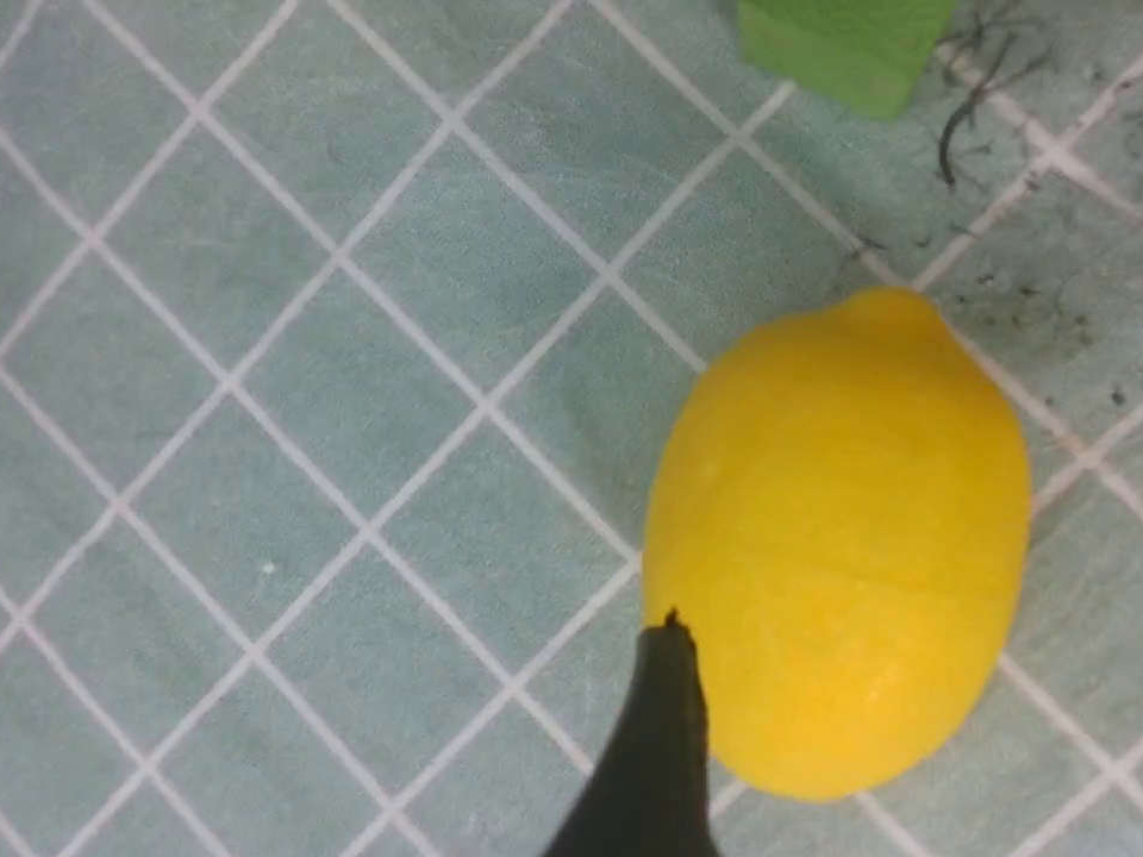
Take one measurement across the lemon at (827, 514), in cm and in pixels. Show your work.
True size ≈ 7.5 cm
Opposite edges: (739, 340), (943, 743)
Size in the image = sqrt((943 - 739)^2 + (743 - 340)^2) = 452 px
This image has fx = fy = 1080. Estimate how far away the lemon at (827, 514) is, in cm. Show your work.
Distance from the camera = focal length * true size / size in the image = 1080 * 7.5 / 452 = 17.9 cm
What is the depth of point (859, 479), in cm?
16.6
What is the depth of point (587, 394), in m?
0.236
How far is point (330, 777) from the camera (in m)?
0.249
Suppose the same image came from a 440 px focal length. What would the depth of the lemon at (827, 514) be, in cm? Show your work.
Distance from the camera = focal length * true size / size in the image = 440 * 7.5 / 452 = 7.3 cm
